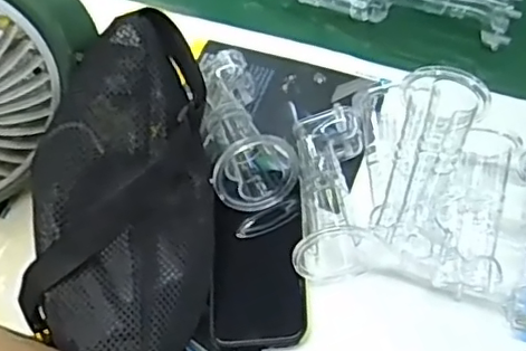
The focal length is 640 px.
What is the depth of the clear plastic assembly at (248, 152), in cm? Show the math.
Edges: (203, 58), (276, 205)
True size ~ 13.6 cm
Size in pixels = sqrt((276 - 203)**2 + (205 - 58)**2) = 164 px
Depth = focal length * true size / size in pixels = 640 * 13.6 / 164 = 53.1 cm
